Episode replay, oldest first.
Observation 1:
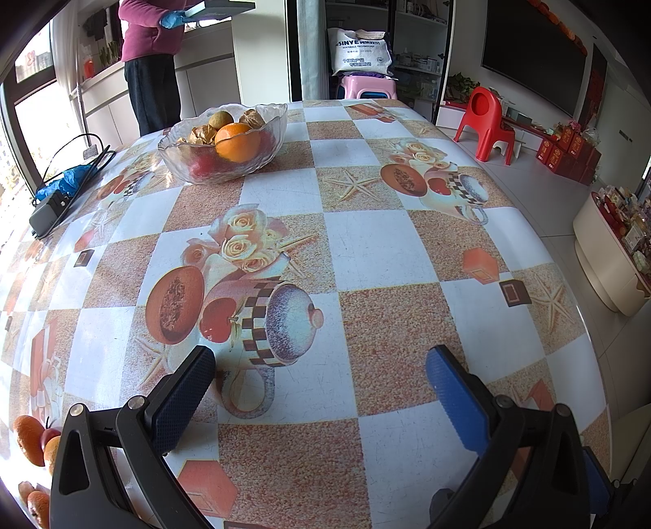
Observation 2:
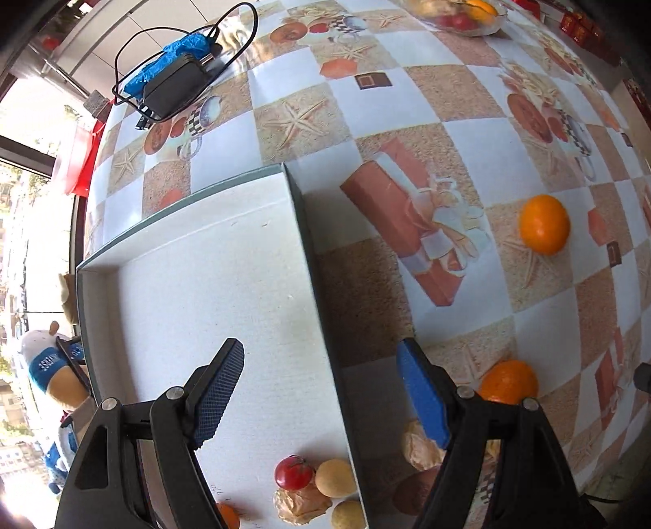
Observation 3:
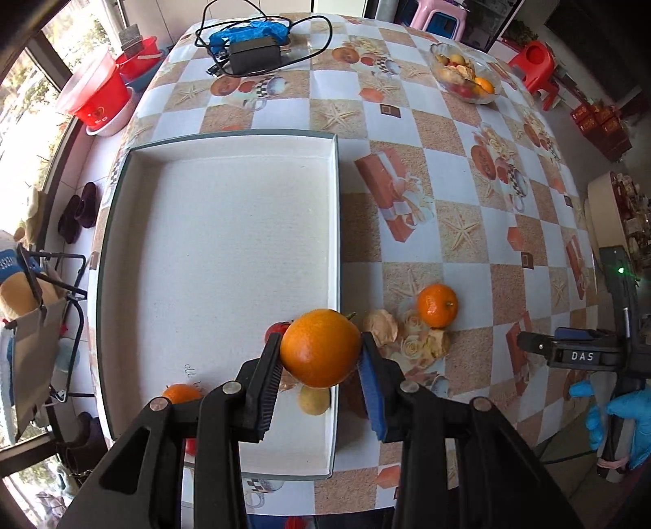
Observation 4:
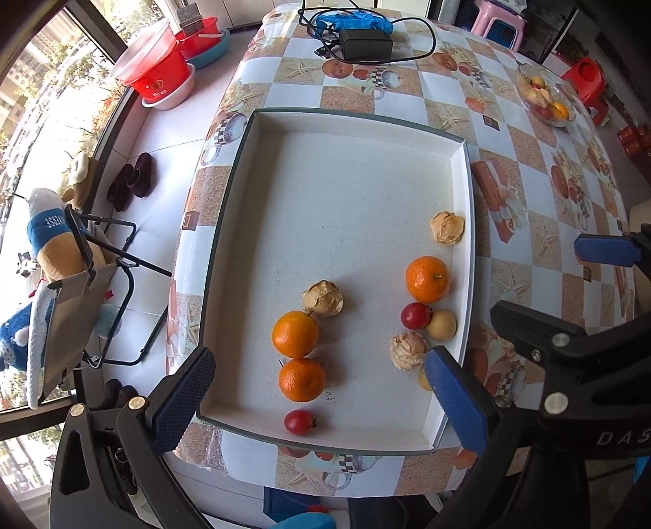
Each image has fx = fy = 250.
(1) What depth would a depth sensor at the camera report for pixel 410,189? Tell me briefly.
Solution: The depth is 21.2 centimetres.
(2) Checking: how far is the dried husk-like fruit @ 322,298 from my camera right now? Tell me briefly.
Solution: I'd say 18.0 centimetres.
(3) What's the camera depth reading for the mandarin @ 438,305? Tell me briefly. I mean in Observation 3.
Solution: Looks like 18.3 centimetres.
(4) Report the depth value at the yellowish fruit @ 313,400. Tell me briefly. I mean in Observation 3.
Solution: Estimated at 17.1 centimetres.
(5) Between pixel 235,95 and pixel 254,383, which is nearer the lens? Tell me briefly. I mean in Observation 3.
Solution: pixel 254,383
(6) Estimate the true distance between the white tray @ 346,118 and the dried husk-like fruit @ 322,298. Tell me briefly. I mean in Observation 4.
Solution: approx 16.5 centimetres
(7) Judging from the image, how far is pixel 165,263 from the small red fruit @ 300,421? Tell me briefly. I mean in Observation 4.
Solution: Somewhere around 87.8 centimetres.
